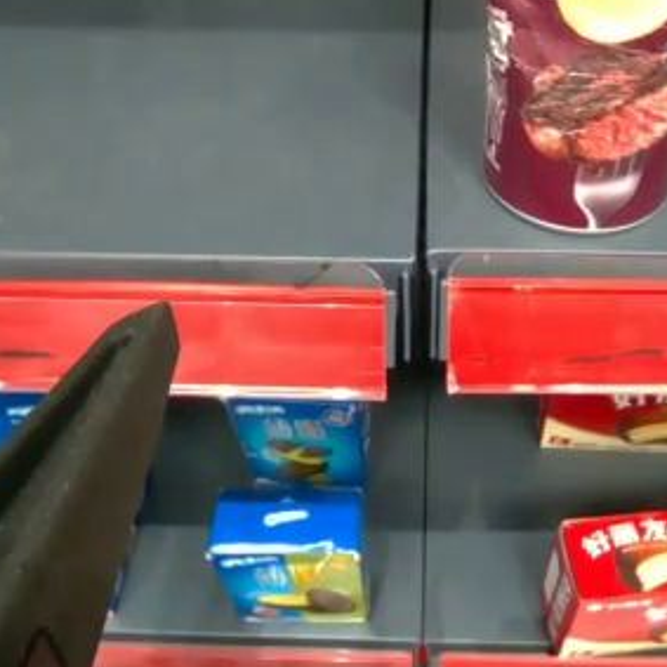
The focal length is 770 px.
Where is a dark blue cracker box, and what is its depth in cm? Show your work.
Pixel: (302, 437)
Edge pixels: (240, 441), (365, 444)
Size in the image = sqrt((365 - 240)^2 + (444 - 441)^2) = 125 px
Real size ≈ 9.7 cm
Distance = focal length * real size / size in the image = 770 * 9.7 / 125 = 59.8 cm
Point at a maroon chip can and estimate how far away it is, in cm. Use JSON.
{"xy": [611, 1], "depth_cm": 19.6}
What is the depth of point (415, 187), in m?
0.277
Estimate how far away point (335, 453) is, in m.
0.597
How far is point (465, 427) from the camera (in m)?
0.686
